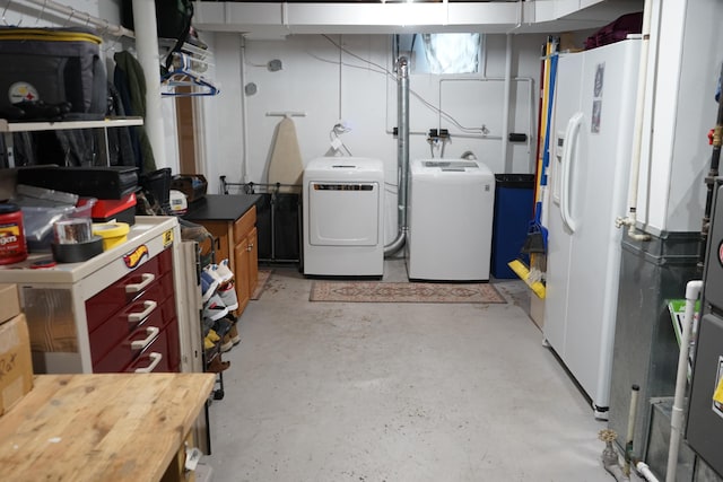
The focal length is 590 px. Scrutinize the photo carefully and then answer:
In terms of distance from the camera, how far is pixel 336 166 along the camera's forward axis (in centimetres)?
497

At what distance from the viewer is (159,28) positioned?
11.7 ft

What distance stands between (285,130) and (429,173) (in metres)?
1.53

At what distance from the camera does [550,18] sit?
4.13m

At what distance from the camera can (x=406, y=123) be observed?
548 centimetres

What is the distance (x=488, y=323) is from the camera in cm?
417

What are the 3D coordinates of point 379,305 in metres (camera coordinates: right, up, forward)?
(0.13, -0.49, 4.52)

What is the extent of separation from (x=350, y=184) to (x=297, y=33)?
4.41ft

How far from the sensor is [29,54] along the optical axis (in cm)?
189

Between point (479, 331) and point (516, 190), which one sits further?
point (516, 190)

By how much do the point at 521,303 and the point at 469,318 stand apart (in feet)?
1.94

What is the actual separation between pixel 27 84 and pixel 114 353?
91 centimetres

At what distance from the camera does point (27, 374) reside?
1491 mm

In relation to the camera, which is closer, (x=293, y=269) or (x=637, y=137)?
(x=637, y=137)

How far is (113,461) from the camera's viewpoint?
3.86 ft

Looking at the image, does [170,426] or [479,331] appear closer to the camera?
[170,426]

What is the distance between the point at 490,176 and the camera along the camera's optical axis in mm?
4820

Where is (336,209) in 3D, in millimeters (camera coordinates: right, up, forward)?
(-212, 264, 4914)

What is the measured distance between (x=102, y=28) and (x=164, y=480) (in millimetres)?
2471

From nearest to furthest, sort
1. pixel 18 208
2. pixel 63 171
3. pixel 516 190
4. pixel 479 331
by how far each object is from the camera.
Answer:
pixel 18 208
pixel 63 171
pixel 479 331
pixel 516 190

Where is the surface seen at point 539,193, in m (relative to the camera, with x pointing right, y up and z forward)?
(1.19, 0.32, 3.95)

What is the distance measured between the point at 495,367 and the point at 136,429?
255cm

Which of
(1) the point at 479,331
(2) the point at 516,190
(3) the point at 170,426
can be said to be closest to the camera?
(3) the point at 170,426
